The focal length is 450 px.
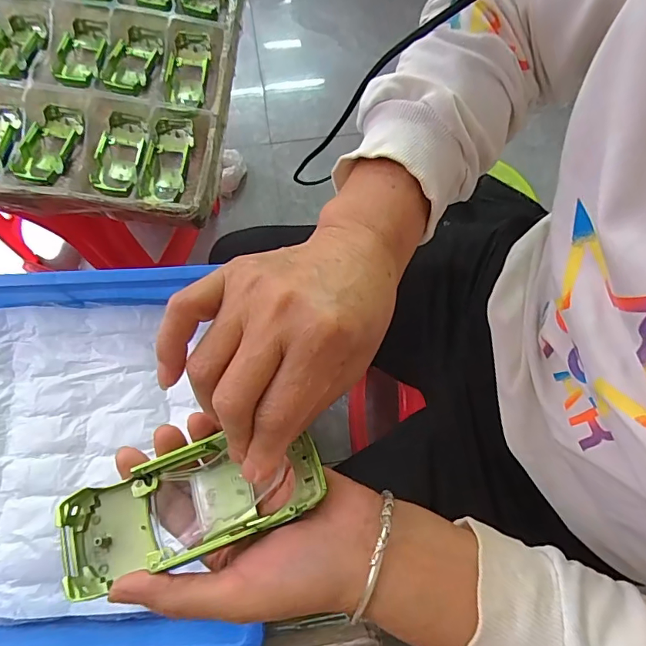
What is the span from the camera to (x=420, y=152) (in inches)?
10.02

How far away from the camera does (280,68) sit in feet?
4.587

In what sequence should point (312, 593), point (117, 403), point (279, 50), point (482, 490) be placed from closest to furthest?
point (312, 593), point (482, 490), point (117, 403), point (279, 50)

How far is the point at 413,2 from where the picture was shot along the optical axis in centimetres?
132.0

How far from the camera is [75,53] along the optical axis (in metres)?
0.659

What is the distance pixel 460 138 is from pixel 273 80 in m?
1.326

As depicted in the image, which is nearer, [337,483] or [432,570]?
[432,570]

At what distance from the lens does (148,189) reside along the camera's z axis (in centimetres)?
60.0

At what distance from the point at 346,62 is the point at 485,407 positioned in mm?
1122

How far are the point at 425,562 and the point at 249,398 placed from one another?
120 mm

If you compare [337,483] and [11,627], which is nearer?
[337,483]

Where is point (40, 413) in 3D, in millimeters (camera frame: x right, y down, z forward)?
(-303, 98, 477)

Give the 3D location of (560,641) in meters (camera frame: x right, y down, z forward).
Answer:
(0.111, 0.150, 0.212)

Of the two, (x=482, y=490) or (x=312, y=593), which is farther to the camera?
(x=482, y=490)

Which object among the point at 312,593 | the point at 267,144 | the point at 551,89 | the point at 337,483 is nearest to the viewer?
the point at 312,593

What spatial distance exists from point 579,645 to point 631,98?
0.246 meters

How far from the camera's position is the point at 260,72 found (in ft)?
4.514

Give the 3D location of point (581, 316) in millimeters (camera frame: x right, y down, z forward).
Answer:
(142, -4, 251)

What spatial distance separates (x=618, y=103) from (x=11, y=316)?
1.853ft

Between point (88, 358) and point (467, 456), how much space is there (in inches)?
16.21

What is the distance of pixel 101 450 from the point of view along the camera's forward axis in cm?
46.8

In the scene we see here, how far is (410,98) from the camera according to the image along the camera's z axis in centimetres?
26.6

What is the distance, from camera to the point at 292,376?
7.42 inches
